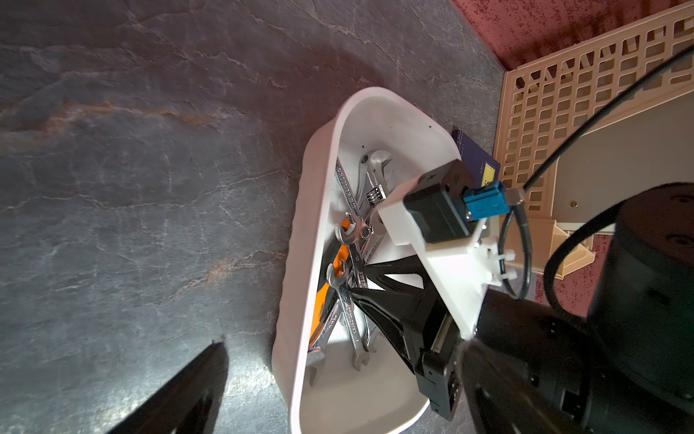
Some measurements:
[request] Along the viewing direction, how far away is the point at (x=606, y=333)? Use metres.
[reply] Maybe 0.112 m.
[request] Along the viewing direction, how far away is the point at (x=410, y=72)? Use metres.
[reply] Maybe 0.294 m.
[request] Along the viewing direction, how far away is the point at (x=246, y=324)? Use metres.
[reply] Maybe 0.189 m.
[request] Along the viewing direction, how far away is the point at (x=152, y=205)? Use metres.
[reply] Maybe 0.153 m.
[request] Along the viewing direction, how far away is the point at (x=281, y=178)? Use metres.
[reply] Maybe 0.202 m.
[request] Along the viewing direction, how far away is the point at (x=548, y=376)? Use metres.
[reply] Maybe 0.130 m.
